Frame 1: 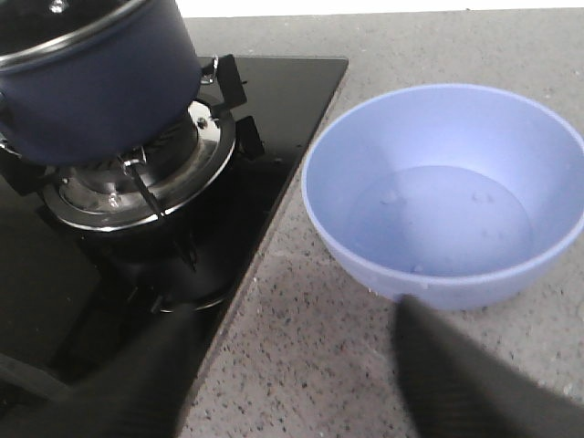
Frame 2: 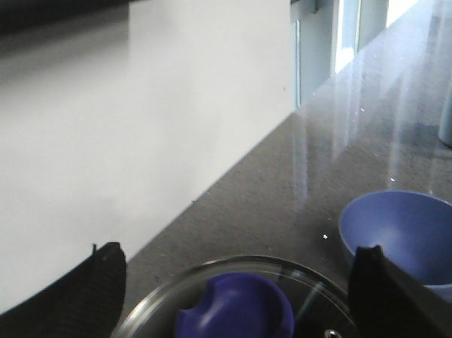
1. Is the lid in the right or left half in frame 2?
right
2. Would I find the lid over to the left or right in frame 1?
left
